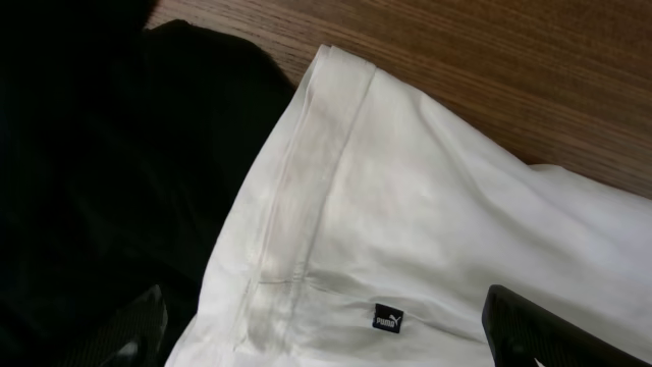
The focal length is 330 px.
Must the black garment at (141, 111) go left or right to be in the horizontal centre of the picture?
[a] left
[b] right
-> b
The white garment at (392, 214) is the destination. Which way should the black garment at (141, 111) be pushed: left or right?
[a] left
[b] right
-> b
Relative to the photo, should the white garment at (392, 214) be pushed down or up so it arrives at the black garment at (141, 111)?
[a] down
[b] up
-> b
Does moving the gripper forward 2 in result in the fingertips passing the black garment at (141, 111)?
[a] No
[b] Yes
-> a
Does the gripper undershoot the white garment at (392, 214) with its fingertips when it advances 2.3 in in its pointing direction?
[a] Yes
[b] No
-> a
